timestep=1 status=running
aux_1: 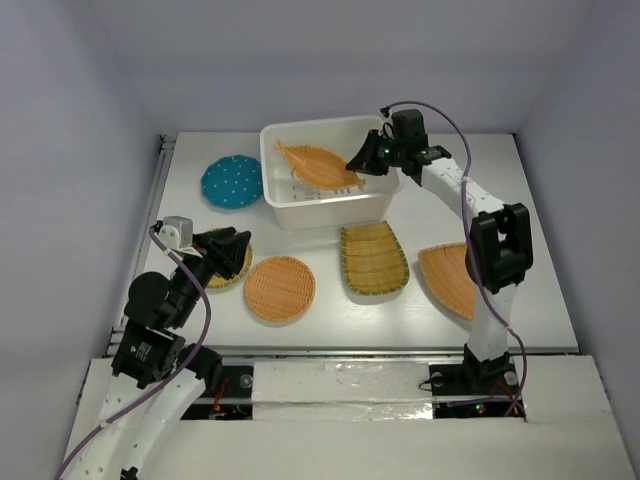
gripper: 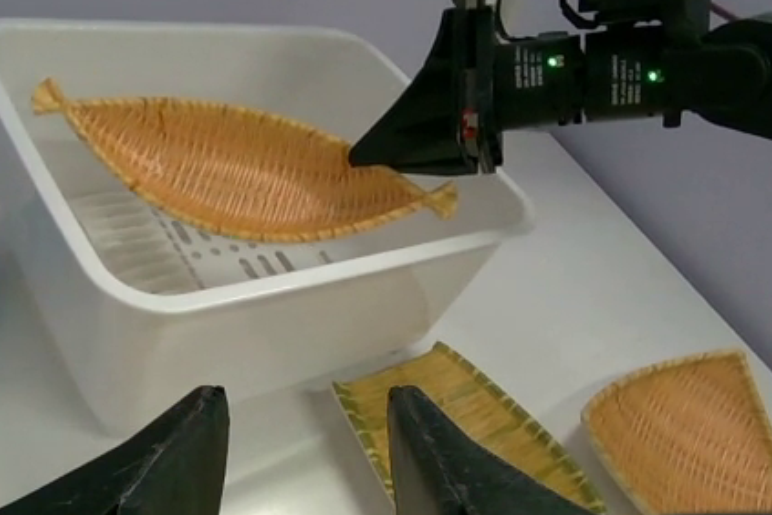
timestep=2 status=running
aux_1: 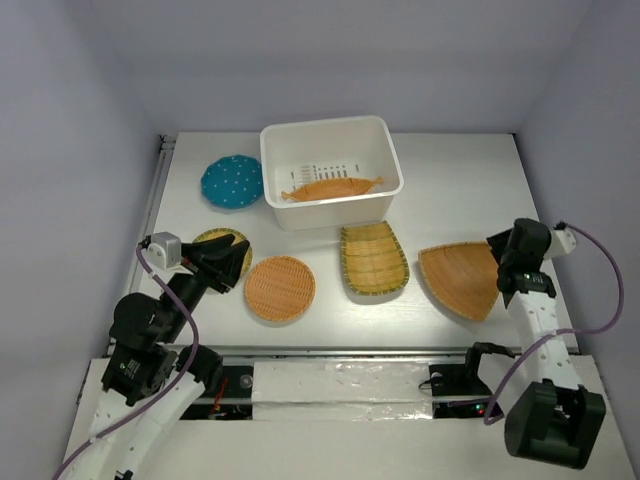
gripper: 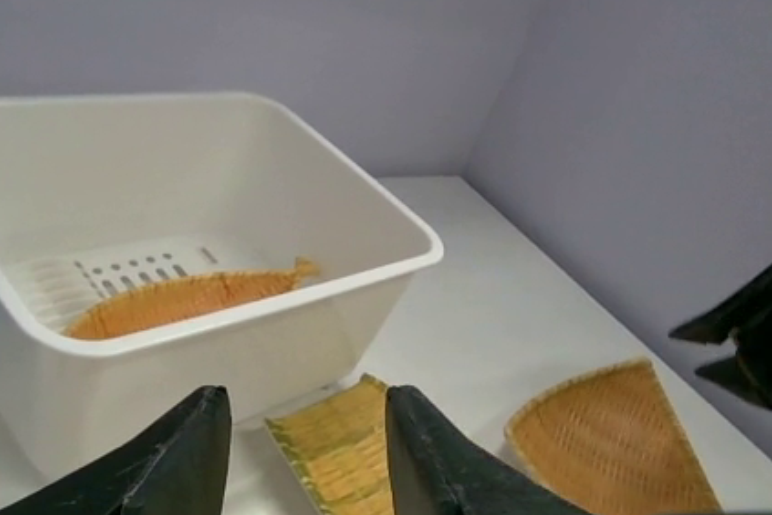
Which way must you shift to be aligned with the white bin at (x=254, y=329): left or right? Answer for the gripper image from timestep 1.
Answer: left
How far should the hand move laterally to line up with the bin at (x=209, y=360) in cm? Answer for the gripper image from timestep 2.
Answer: left by 7.2
